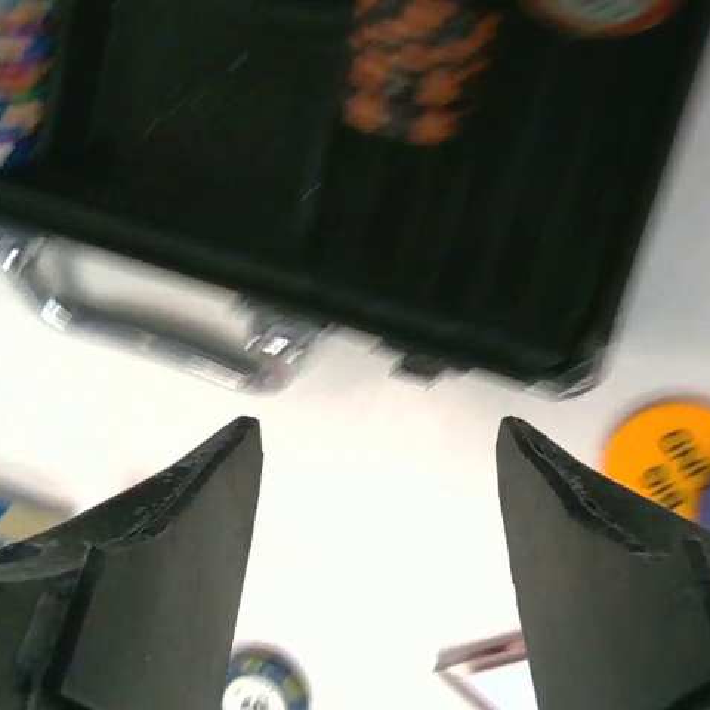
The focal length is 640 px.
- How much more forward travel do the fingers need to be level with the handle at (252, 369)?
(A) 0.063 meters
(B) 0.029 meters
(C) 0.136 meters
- A
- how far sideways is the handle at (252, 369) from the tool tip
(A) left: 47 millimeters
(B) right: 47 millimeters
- A
